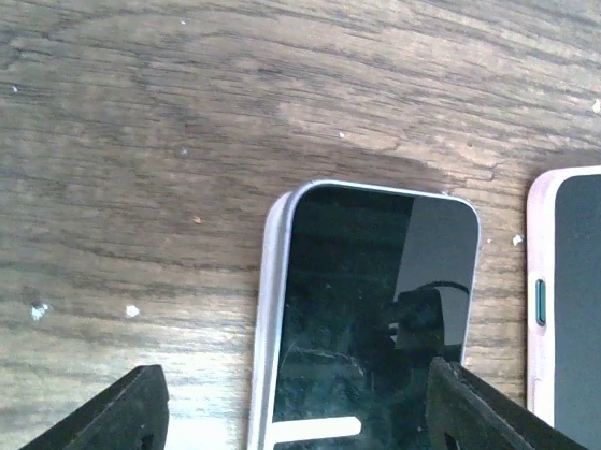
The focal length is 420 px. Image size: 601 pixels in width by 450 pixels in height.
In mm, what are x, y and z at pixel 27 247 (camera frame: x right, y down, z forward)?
(-81, 7, 122)

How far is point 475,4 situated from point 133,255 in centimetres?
15.7

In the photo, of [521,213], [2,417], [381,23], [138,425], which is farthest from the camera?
[521,213]

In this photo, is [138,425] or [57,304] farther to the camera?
[57,304]

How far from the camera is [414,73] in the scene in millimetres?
158

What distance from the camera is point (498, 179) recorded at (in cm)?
17.1

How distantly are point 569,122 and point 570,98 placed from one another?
0.010 meters

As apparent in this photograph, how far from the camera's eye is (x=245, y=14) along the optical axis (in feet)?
0.454

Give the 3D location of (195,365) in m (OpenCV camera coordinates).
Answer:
(-0.035, 0.047, 0.138)

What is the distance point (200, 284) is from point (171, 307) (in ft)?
0.039

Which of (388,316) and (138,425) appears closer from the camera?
(138,425)

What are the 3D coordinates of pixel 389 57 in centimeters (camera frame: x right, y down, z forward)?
(3.2, -6.1, 15.5)

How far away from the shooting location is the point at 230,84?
0.453 ft

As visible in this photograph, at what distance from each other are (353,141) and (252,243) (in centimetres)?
5.1

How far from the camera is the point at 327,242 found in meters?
0.130

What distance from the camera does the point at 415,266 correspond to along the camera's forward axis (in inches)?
5.53

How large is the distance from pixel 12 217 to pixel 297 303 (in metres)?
0.087

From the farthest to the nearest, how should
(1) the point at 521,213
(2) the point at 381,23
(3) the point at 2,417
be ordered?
(1) the point at 521,213 → (2) the point at 381,23 → (3) the point at 2,417

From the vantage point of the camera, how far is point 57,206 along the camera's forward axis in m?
0.124

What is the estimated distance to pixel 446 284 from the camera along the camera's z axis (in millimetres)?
145

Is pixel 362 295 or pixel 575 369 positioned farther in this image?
pixel 575 369

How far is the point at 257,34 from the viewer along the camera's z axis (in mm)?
140

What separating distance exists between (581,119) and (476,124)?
55 mm
